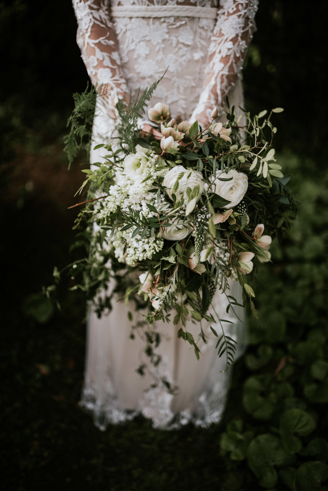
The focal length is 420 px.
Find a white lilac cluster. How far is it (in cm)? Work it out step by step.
Location: (139, 204)
Opposite edges: (129, 264), (139, 150)
Size in the image = sqrt((139 - 129)^2 + (264 - 150)^2) = 114 px
Real size: about 21.3 cm
Depth = focal length * real size / size in the image = 420 * 21.3 / 114 = 78.5 cm
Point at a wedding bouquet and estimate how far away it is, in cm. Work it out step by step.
Location: (181, 215)
Opposite edges: (128, 313), (244, 111)
Size in the image = sqrt((244 - 128)^2 + (313 - 111)^2) = 233 px
Real size: about 45.0 cm
Depth = focal length * real size / size in the image = 420 * 45.0 / 233 = 81.1 cm
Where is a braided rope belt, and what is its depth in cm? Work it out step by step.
Location: (163, 12)
Opposite edges: (110, 11), (216, 12)
Size in the image = sqrt((216 - 110)^2 + (12 - 11)^2) = 106 px
Real size: about 24.1 cm
Depth = focal length * real size / size in the image = 420 * 24.1 / 106 = 95.5 cm
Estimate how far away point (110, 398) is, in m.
1.320
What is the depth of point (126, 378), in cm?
130.8
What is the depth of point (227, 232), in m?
0.796
